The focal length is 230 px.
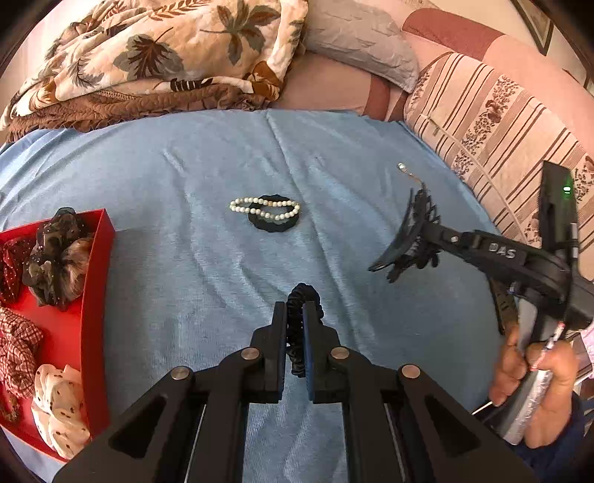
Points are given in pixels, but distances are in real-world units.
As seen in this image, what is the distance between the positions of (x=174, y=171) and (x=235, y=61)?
0.287 m

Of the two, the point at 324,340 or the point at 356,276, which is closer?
the point at 324,340

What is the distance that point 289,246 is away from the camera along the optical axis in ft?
0.774

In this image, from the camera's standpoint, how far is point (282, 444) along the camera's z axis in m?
0.123

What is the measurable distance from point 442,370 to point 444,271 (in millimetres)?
140

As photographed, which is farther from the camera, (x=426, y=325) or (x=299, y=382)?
(x=426, y=325)

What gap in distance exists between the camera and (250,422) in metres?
0.130

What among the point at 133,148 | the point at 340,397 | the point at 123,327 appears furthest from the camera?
the point at 133,148

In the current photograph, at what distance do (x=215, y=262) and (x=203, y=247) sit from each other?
0.021m

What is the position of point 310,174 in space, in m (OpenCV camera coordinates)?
(0.022, -0.107, 0.315)

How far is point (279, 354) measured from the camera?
0.080 meters

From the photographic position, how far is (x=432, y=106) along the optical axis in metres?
0.447

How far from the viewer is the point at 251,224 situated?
0.241 m

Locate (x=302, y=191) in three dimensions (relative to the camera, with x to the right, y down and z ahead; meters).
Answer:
(0.008, -0.073, 0.289)

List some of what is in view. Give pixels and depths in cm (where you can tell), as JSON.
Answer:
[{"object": "blue cloth", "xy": [186, 260], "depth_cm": 19.8}, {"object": "black scrunchie", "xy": [297, 334], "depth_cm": 11.2}, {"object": "red box", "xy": [95, 282]}]

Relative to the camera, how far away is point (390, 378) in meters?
0.067

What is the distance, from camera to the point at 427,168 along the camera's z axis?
1.462 ft

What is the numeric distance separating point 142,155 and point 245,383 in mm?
345
